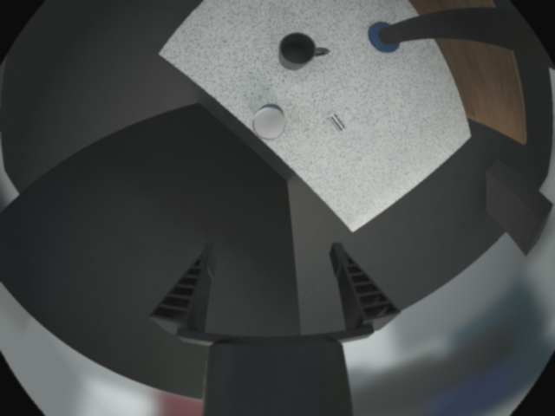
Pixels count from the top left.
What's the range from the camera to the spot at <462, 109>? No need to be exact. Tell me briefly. It's roughly 377 mm from the lens.
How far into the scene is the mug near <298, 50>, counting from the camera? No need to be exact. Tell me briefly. The mug near <298, 50> sits about 346 mm away.
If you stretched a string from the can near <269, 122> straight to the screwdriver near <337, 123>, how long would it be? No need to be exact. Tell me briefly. Looks like 196 mm.
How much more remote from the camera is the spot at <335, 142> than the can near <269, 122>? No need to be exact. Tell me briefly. About 141 mm.
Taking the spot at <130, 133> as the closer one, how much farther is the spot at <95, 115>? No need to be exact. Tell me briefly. By about 520 mm.
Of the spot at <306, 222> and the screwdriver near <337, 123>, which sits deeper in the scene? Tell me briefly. The spot at <306, 222> sits farther back.
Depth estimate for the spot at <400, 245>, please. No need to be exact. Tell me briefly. 1898 mm, roughly.
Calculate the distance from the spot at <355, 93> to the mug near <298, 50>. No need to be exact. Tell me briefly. Around 178 mm.
